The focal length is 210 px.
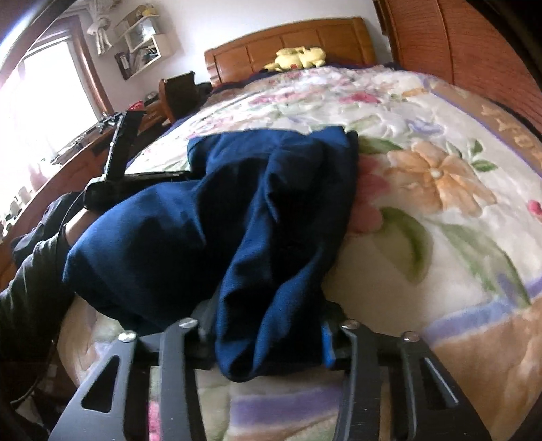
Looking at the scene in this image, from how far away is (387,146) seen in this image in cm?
24.5

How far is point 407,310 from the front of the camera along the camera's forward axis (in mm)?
100

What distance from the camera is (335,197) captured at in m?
0.152

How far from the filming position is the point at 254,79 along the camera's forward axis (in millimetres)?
1242

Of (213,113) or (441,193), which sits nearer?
(441,193)

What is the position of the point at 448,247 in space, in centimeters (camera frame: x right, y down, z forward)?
(13.7, 1.9, 11.9)

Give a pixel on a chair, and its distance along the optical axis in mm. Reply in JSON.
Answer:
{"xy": [179, 91], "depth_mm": 1120}

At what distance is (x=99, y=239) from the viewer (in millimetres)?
101

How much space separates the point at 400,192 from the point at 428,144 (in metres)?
0.143

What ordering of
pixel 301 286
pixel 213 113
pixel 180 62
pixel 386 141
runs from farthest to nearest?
pixel 180 62, pixel 213 113, pixel 386 141, pixel 301 286

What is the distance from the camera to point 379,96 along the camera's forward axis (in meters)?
0.477

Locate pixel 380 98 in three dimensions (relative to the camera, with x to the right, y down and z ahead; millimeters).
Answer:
(306, -348, 461)

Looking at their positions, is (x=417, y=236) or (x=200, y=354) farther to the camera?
(x=417, y=236)

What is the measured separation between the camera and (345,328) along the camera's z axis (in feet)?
0.230

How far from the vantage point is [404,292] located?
109mm

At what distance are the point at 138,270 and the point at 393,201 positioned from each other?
0.673ft

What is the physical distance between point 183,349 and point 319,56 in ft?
5.175
